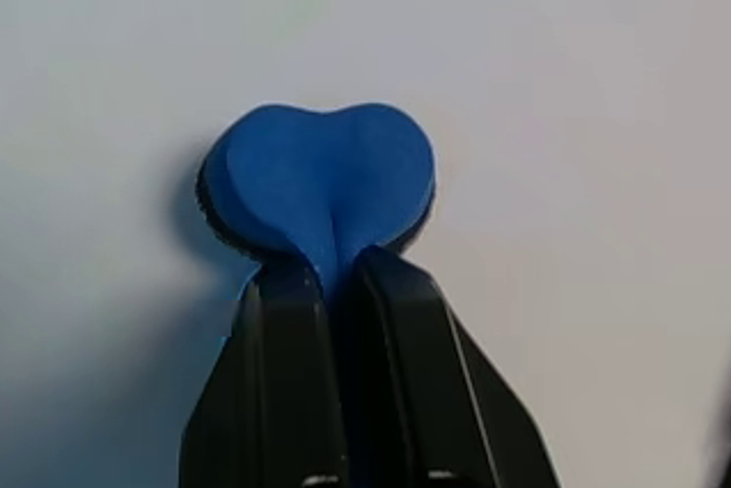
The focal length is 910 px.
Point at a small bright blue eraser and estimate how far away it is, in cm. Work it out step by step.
Position in the image: (315, 182)
Opposite edges: (231, 126), (412, 235)
Apparent size = √((412 - 231)² + (235 - 126)²) = 211 px
True size ≈ 3.2 cm
Distance from the camera = focal length · true size / apparent size = 910 · 3.2 / 211 = 13.8 cm
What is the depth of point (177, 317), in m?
0.177
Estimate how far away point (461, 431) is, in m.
0.089
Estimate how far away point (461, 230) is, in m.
0.180
